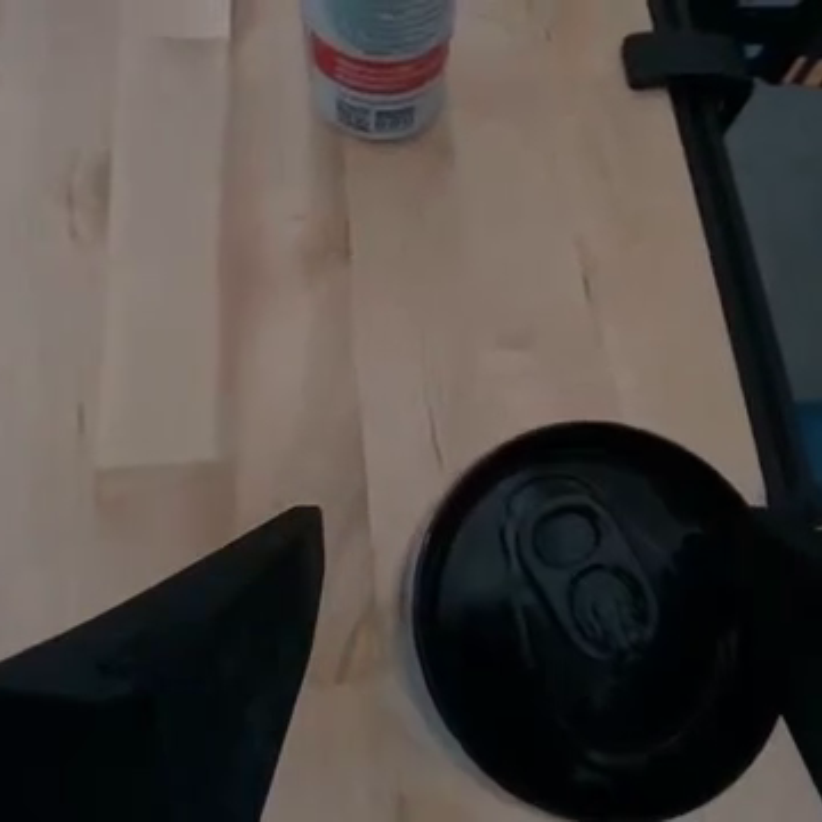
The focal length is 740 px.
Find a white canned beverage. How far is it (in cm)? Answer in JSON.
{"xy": [377, 37], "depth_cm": 25.5}
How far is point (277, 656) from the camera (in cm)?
8.8
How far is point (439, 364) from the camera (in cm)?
28.1
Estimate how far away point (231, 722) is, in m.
0.08
